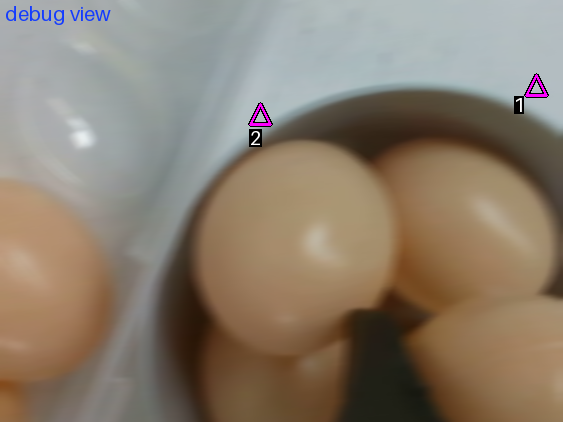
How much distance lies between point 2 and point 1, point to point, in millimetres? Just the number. 82
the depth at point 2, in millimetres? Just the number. 180
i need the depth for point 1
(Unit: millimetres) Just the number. 184
